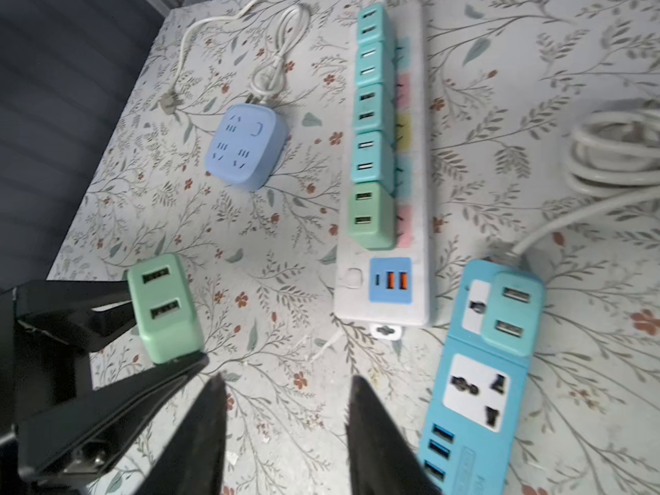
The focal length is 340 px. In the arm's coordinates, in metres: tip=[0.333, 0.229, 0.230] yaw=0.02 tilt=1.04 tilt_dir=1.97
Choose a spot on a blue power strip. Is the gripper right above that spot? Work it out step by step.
Blue power strip: pixel (481, 429)
Spot straight below the gripper: (436, 384)
Offset right in the picture ≈ 0.029 m
Offset up in the picture ≈ -0.025 m
Picture right, in the arm's axes = (cos(yaw), sin(yaw)) = (cos(0.02), sin(0.02)) = (1.000, 0.020)
Picture up, in the arm's axes = (-sin(yaw), cos(yaw)) = (-0.020, 1.000)
Move = offset right * picture right + offset up * picture up = 0.029 * (1.000, 0.020) + (-0.025) * (-0.020, 1.000) = (0.030, -0.024) m
Goal = tip + move = (0.333, 0.229) + (0.030, -0.024) = (0.363, 0.205) m
Distance to move = sqrt(0.030^2 + (-0.024)^2) = 0.038 m
Lined up (within 0.02 m)? 0.038 >= 0.02, so no
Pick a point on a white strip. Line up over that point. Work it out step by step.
White strip: pixel (425, 167)
Spot straight below the gripper: (436, 384)
Offset right in the picture ≈ 0.027 m (as if seen from straight overhead; perspective puts the point's pixel left of the landing spot)
Offset up in the picture ≈ 0.155 m
Picture right, in the arm's axes = (cos(yaw), sin(yaw)) = (cos(0.02), sin(0.02)) = (1.000, 0.020)
Picture up, in the arm's axes = (-sin(yaw), cos(yaw)) = (-0.020, 1.000)
Move = offset right * picture right + offset up * picture up = 0.027 * (1.000, 0.020) + 0.155 * (-0.020, 1.000) = (0.024, 0.156) m
Goal = tip + move = (0.333, 0.229) + (0.024, 0.156) = (0.357, 0.385) m
Distance to move = sqrt(0.024^2 + 0.156^2) = 0.158 m
Lined up before moving (within 0.02 m)? 0.158 >= 0.02, so no
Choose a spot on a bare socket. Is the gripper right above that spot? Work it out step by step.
Bare socket: pixel (476, 389)
Spot straight below the gripper: (436, 384)
Offset right in the picture ≈ 0.030 m
Offset up in the picture ≈ -0.003 m
Picture right, in the arm's axes = (cos(yaw), sin(yaw)) = (cos(0.02), sin(0.02)) = (1.000, 0.020)
Picture up, in the arm's axes = (-sin(yaw), cos(yaw)) = (-0.020, 1.000)
Move = offset right * picture right + offset up * picture up = 0.030 * (1.000, 0.020) + (-0.003) * (-0.020, 1.000) = (0.030, -0.002) m
Goal = tip + move = (0.333, 0.229) + (0.030, -0.002) = (0.363, 0.227) m
Distance to move = sqrt(0.030^2 + (-0.002)^2) = 0.030 m
Lined up (within 0.02 m)? 0.030 >= 0.02, so no
